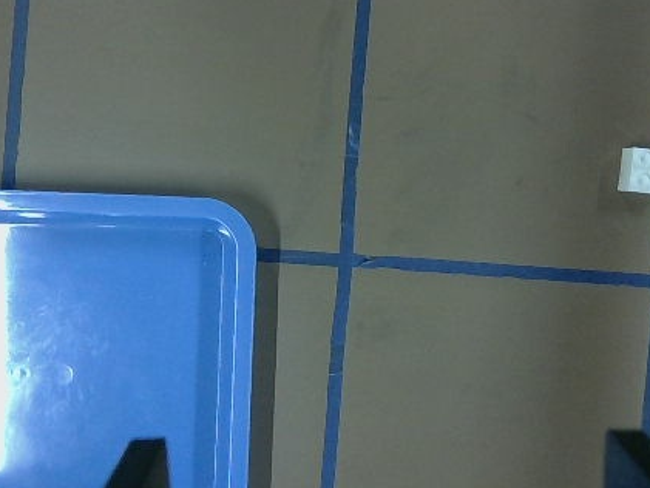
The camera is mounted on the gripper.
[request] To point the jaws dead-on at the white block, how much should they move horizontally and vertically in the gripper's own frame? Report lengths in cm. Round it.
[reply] Right 22 cm and up 3 cm.
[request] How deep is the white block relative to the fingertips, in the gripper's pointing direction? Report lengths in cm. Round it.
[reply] About 37 cm.
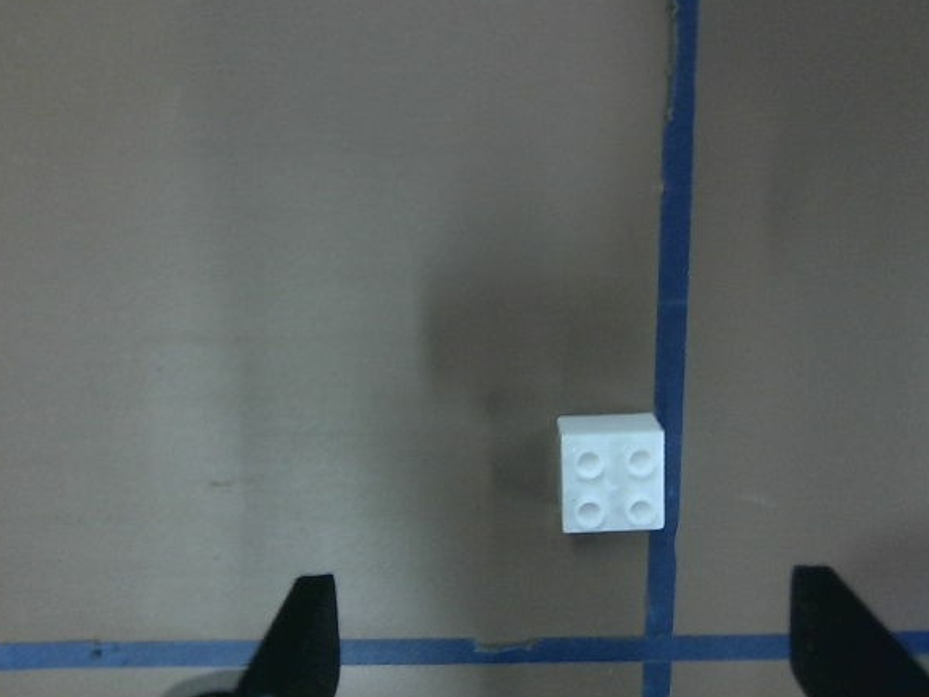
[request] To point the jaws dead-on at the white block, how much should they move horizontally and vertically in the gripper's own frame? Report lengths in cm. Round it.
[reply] Right 2 cm and up 1 cm.
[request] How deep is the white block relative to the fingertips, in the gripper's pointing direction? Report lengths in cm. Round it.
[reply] About 7 cm.
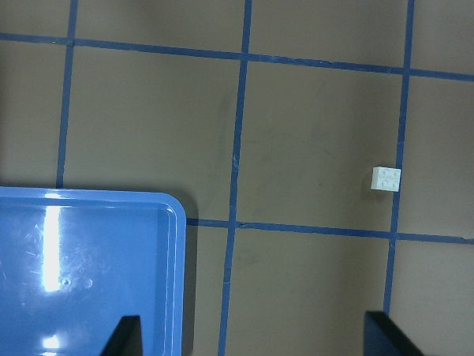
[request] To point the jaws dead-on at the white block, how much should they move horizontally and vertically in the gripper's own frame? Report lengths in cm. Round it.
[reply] Right 22 cm and up 3 cm.
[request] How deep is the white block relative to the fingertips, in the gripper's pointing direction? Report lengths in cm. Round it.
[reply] About 37 cm.
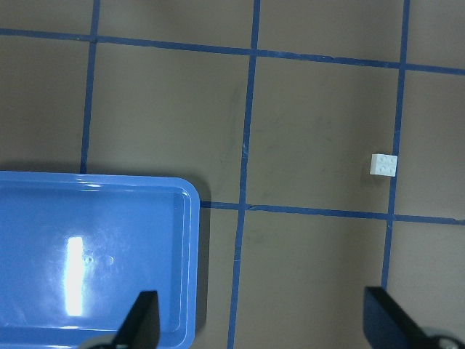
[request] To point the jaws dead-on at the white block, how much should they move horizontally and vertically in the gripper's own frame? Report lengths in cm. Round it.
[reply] Right 22 cm and up 3 cm.
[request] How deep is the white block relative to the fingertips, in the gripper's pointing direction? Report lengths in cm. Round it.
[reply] About 37 cm.
